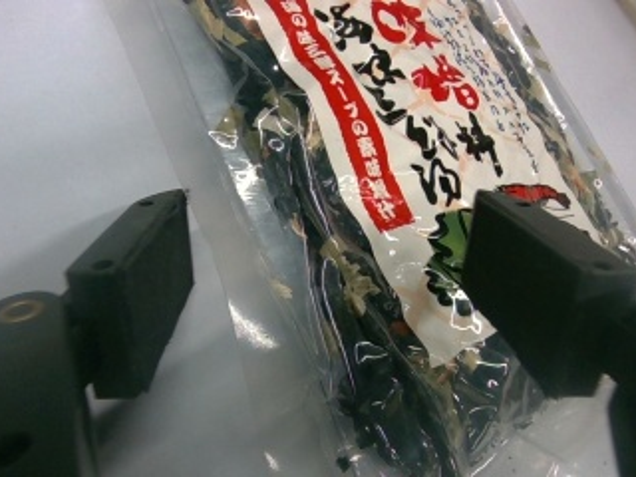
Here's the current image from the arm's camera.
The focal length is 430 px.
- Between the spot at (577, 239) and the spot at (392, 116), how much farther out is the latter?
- 55 millimetres.
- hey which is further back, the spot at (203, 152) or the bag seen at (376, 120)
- The bag seen at (376, 120).
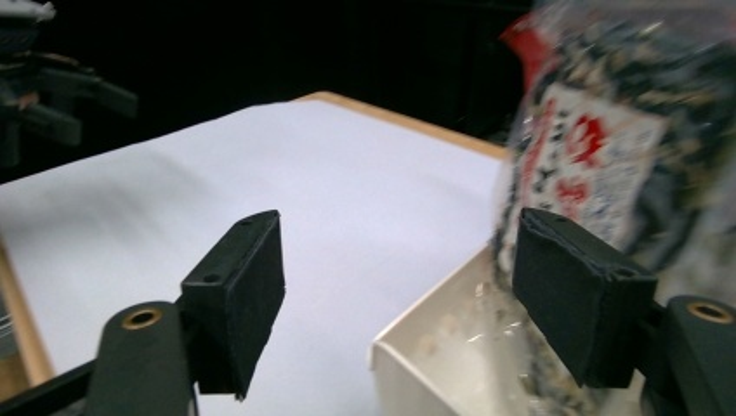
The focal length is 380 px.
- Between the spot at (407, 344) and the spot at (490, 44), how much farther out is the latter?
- 1336 millimetres.
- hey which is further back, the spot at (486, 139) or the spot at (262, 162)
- The spot at (486, 139).
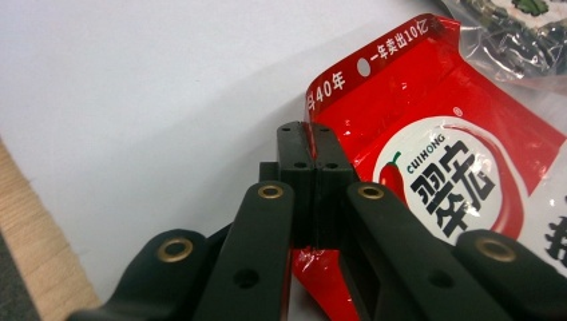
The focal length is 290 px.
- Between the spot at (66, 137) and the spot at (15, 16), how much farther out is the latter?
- 25 millimetres.
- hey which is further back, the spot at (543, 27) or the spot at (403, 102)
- The spot at (543, 27).
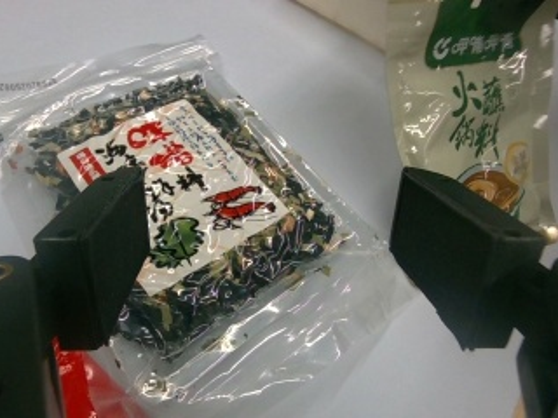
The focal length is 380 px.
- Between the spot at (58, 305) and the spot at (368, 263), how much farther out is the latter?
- 162 millimetres.
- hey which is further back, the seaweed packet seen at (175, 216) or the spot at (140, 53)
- The spot at (140, 53).
